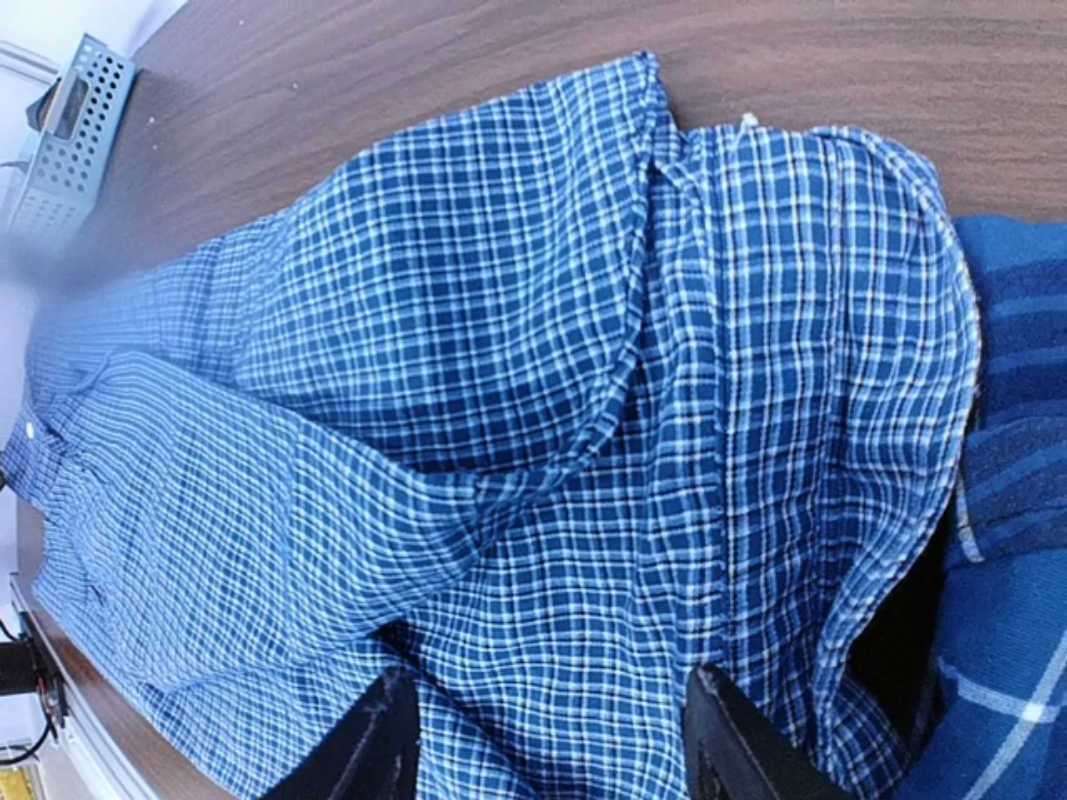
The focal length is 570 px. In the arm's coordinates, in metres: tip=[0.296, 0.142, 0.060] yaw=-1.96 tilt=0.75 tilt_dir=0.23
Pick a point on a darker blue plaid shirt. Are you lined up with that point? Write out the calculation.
Darker blue plaid shirt: pixel (999, 500)
Where the gripper would land if lowered vertically: (628, 647)
Gap right in the picture ≈ 0.078 m
Gap up in the picture ≈ 0.032 m
Picture right, in the arm's axes = (cos(yaw), sin(yaw)) = (cos(-1.96), sin(-1.96)) = (-0.379, -0.925)
Picture up, in the arm's axes = (-sin(yaw), cos(yaw)) = (0.925, -0.379)
Move = gap right * picture right + gap up * picture up = 0.078 * (-0.379, -0.925) + 0.032 * (0.925, -0.379) = (0.000, -0.084) m
New position = tip + move = (0.296, 0.142) + (0.000, -0.084) = (0.296, 0.058) m
Distance to move = sqrt(0.000^2 + (-0.084)^2) = 0.084 m
Lined up (within 0.02 m)? 0.084 >= 0.02, so no
